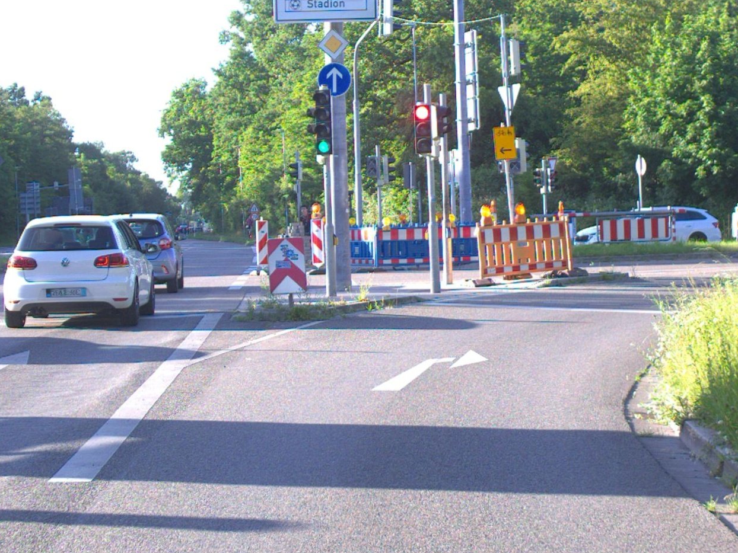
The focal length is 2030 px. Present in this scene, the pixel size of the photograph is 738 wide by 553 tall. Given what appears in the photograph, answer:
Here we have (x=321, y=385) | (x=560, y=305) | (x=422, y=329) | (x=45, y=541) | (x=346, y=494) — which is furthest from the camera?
(x=560, y=305)

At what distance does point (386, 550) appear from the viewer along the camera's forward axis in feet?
30.7

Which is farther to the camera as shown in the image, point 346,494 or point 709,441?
point 709,441

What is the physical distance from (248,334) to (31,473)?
41.8ft

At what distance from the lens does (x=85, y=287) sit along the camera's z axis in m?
26.2

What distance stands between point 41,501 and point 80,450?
240 cm

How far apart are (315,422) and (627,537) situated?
5673mm

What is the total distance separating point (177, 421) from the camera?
1523 cm

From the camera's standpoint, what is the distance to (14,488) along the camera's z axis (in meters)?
11.5

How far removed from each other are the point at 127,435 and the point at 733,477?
4.50m

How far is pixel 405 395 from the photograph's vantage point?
56.4 feet

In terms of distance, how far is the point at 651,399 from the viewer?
1702 cm

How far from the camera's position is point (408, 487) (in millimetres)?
11445

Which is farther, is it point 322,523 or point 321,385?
point 321,385

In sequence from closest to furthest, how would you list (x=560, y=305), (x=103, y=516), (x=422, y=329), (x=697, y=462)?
(x=103, y=516)
(x=697, y=462)
(x=422, y=329)
(x=560, y=305)

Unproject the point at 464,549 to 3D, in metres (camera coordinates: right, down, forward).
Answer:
(0.44, 1.24, 9.33)

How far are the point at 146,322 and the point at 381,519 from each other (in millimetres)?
16752

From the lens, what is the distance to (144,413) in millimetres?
15697

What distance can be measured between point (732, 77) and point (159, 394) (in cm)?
6467

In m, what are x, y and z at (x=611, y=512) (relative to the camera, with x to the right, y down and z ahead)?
(1.25, 1.21, 10.51)

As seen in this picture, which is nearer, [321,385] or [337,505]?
[337,505]

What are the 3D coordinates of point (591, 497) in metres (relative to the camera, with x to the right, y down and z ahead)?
(1.21, 1.20, 11.11)

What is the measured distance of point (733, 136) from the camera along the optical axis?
7867 centimetres
